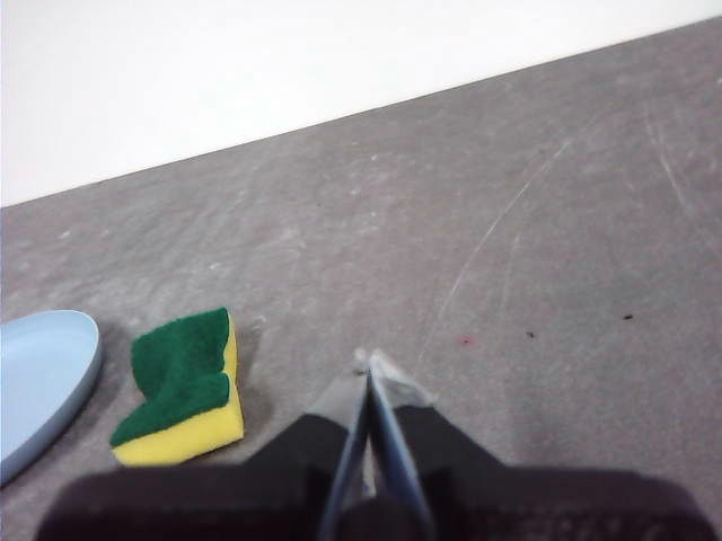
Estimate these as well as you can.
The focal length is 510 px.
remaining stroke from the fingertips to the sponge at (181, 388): 13 centimetres
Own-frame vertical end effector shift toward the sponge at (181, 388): down
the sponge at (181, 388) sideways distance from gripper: 11 centimetres to the left
